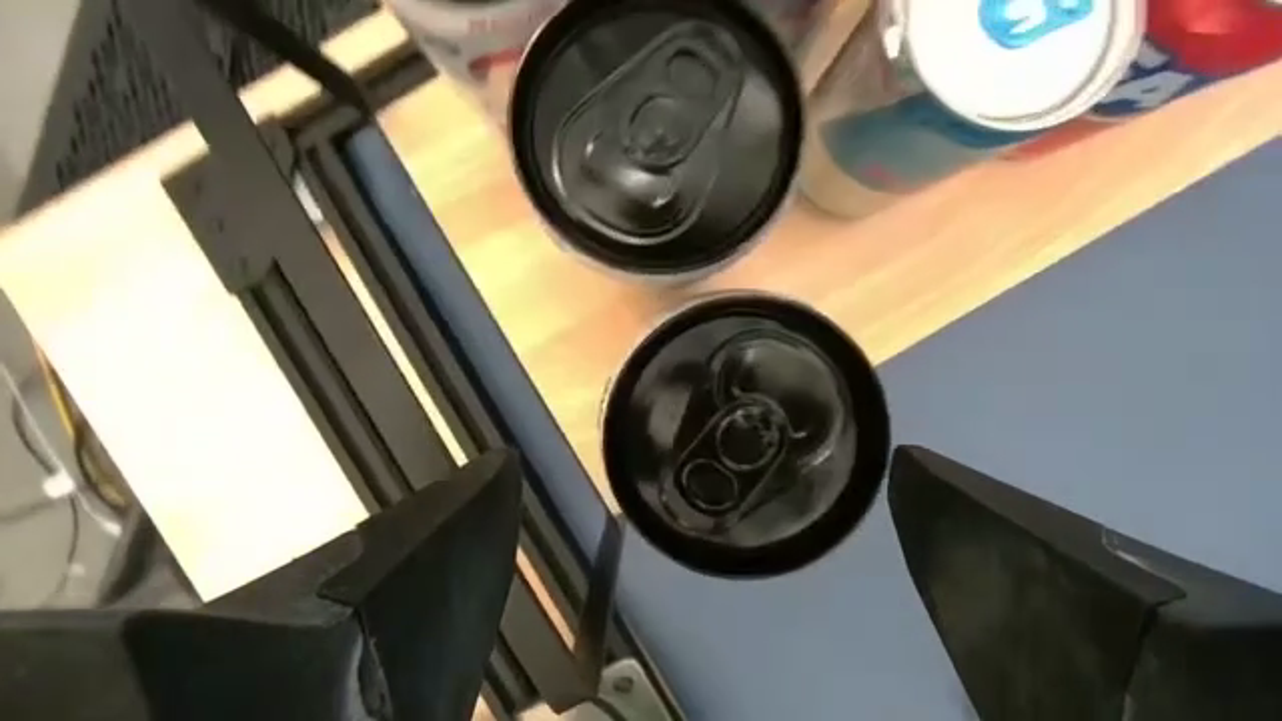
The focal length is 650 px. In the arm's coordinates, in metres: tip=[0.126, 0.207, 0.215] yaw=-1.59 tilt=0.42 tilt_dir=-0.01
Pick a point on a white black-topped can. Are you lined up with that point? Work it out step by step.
White black-topped can: pixel (746, 433)
Where the gripper would land: (671, 438)
Gap right in the image ~ 0.008 m
Gap up in the image ~ 0.008 m
Image right, in the arm's axes = (cos(yaw), sin(yaw)) = (cos(-1.59), sin(-1.59)) = (-0.019, -1.000)
Image up, in the arm's axes = (-sin(yaw), cos(yaw)) = (1.000, -0.019)
Move = gap right * image right + gap up * image up = 0.008 * (-0.019, -1.000) + 0.008 * (1.000, -0.019) = (0.008, -0.008) m
Target = tip + move = (0.126, 0.207) + (0.008, -0.008) = (0.134, 0.199) m
Length of the move = sqrt(0.008**2 + (-0.008)**2) = 0.011 m
Lined up (within 0.02 m)? 0.011 < 0.02, so yes
